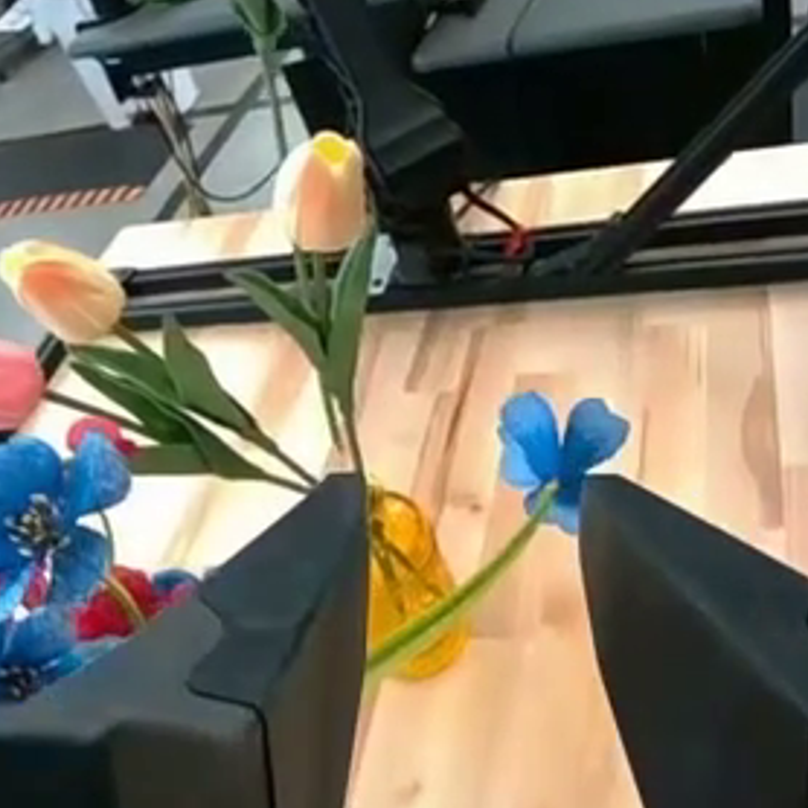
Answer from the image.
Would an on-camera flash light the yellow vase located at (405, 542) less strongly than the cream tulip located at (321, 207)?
yes

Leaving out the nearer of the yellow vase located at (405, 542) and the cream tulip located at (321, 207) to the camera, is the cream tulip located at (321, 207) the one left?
no

